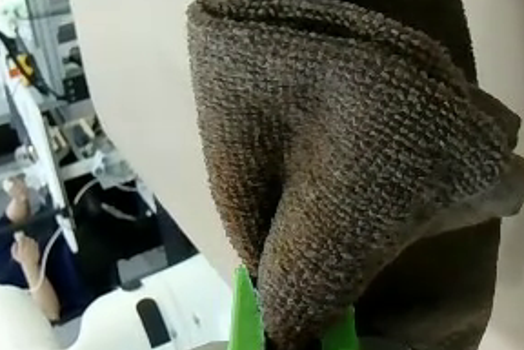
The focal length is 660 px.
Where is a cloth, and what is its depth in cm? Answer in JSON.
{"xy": [366, 170], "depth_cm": 11.2}
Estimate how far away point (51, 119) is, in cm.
216.0
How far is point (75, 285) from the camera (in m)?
2.539
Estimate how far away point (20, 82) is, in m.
2.172
